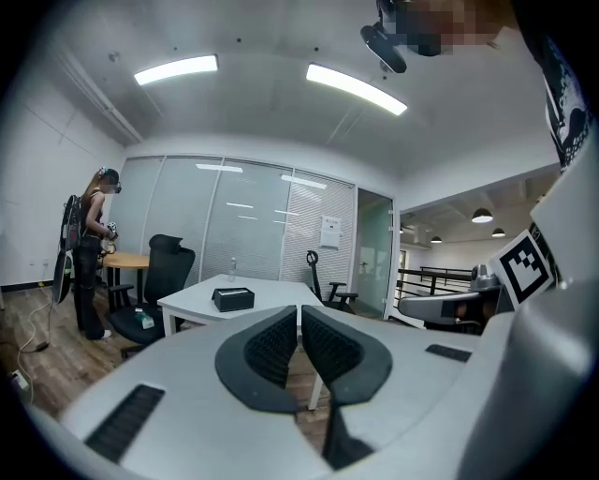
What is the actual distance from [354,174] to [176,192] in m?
2.939

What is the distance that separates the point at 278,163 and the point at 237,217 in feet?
3.402

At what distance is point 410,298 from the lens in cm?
15.5

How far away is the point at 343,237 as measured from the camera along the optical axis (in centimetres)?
214.8

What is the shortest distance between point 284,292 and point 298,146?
2.247m

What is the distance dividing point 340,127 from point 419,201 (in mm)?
2016

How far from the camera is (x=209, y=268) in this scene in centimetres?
170.8

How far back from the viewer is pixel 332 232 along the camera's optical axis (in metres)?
2.114

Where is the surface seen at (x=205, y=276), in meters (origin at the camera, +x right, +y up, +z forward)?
(-1.259, -0.509, 1.686)

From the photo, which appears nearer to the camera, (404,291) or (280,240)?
(280,240)

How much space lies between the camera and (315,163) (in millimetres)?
2185

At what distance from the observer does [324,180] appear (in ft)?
7.130

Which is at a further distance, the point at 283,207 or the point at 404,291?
the point at 404,291

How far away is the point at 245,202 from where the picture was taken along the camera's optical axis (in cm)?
188.6

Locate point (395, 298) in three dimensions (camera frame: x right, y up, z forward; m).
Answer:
(1.864, -1.153, 2.284)

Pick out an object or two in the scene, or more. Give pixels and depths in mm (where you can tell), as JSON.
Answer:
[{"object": "person", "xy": [91, 254]}, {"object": "wooden desk", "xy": [125, 262]}, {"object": "holder", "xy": [233, 298], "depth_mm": 684}]

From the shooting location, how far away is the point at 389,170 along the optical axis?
2541 millimetres

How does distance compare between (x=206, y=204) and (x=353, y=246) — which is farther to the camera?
(x=353, y=246)
